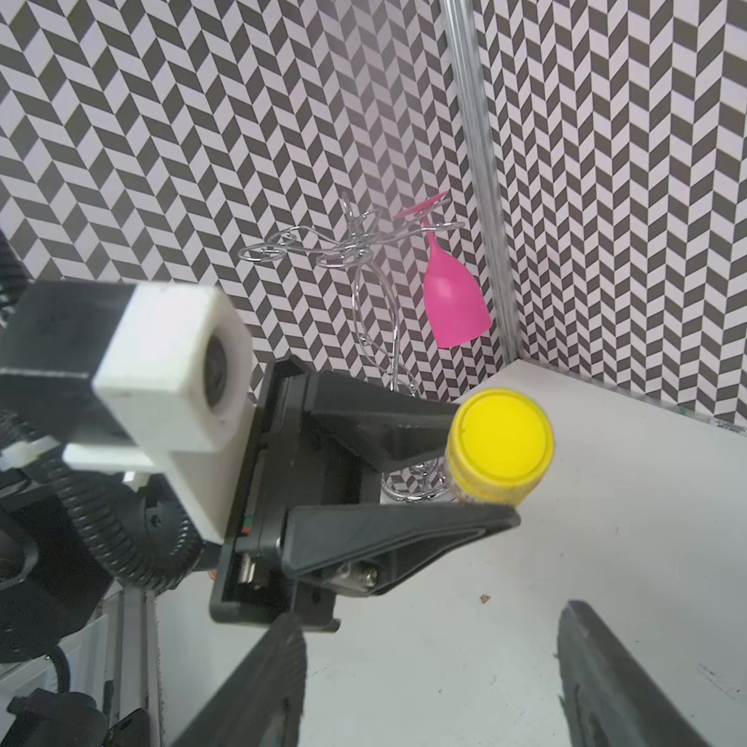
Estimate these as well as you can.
Operator: I need the distance from the fingertips to the yellow lid near x=502, y=437. [metres]
Robot: 0.060 m.
